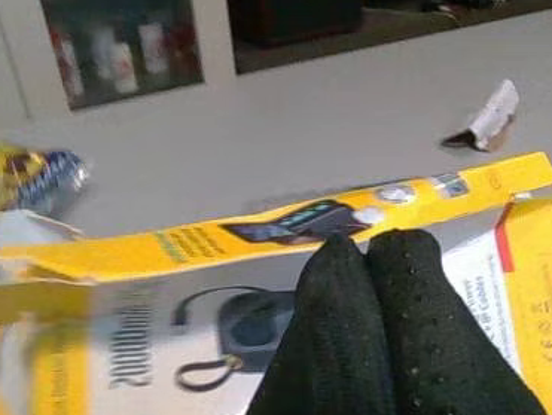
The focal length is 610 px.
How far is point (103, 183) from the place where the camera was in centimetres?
44.1

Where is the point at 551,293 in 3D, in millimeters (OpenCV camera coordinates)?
(93, 29, 196)

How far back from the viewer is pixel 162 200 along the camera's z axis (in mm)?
411

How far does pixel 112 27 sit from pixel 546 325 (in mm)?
905

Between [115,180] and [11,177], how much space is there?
3.51 inches

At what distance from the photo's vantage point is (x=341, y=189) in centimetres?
40.2

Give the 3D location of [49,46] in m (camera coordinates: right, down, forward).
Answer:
(-0.334, -0.238, 0.913)

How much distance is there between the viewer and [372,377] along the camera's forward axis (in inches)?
2.49

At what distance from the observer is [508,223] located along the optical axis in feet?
0.65

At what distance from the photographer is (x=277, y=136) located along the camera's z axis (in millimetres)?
495

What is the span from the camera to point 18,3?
2.865 ft

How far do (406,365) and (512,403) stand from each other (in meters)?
0.01

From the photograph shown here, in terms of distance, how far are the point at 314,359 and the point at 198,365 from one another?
0.12m

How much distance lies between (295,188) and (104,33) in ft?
2.21

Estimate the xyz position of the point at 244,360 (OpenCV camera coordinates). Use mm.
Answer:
(-9, 46, 178)

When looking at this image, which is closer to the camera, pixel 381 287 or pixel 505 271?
pixel 381 287

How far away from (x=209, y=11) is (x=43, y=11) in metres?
0.25

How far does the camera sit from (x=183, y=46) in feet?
3.36

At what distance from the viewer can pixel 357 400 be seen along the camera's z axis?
61mm
